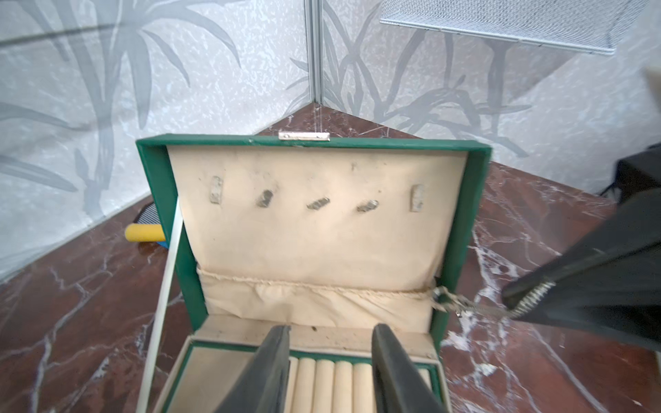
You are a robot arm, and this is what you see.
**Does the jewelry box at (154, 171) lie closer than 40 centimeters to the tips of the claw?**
Yes.

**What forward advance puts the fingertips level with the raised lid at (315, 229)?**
9.9 centimeters.

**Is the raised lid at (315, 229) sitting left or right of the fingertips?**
Left.

